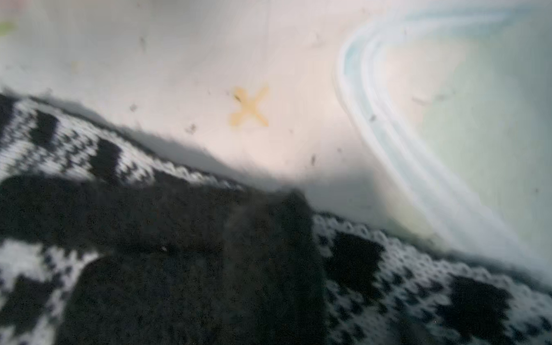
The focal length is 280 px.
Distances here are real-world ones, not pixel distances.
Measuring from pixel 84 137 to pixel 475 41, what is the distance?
18.7 centimetres

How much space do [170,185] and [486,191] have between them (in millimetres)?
128

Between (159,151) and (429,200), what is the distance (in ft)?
0.41

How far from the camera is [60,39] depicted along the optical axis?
18.3 cm

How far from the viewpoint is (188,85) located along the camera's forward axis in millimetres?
145

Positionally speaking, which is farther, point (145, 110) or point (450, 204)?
point (145, 110)

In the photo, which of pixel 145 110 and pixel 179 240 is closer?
pixel 179 240

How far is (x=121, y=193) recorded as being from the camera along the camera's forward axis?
0.449 ft

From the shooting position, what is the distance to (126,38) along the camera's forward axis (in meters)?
0.17

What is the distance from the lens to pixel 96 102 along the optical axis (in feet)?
0.54

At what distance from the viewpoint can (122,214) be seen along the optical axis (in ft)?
0.44

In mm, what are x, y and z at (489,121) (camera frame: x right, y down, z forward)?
(82, -18, 96)

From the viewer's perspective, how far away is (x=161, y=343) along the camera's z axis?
0.368ft

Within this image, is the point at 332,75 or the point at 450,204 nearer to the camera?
the point at 450,204

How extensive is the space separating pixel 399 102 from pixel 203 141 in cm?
9.0

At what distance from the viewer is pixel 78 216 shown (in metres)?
0.14

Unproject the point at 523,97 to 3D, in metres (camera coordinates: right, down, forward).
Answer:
(0.094, -0.027, 0.094)
